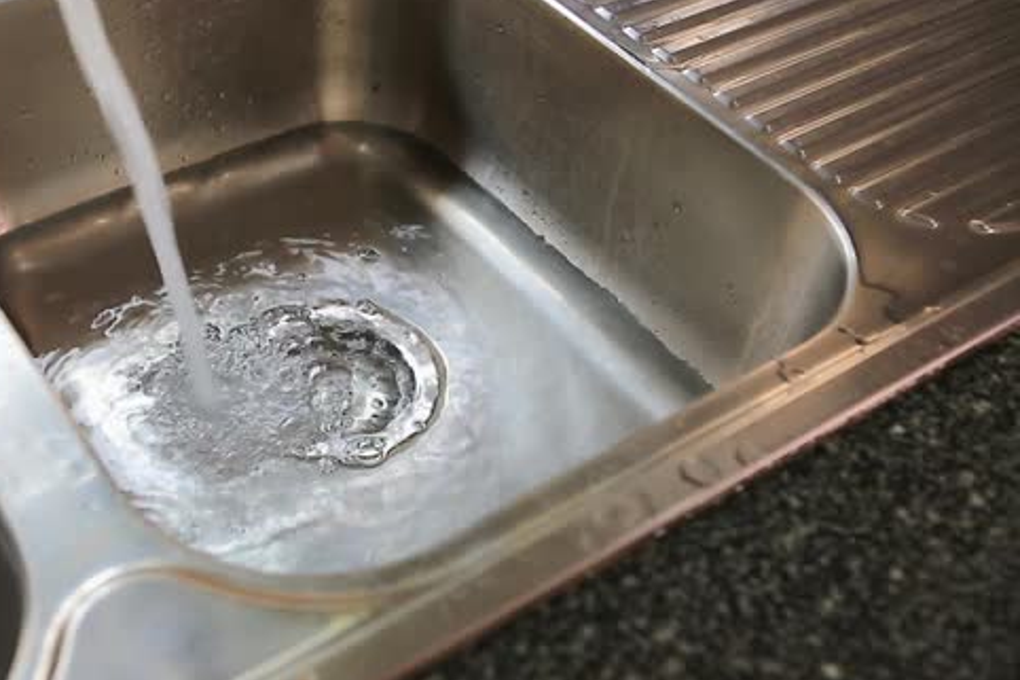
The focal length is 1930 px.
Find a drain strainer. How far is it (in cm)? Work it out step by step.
Location: (360, 378)
Opposite edges: (312, 308), (405, 443)
Span in the image = √((405 − 312)² + (443 − 308)²) = 164 px
Real span ≈ 8.0 cm
Distance from the camera = focal length × real span ÷ span in the image = 1930 × 8.0 ÷ 164 = 94.1 cm
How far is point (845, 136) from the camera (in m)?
0.867
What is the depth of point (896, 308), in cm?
77.6
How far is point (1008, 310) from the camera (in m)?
0.770
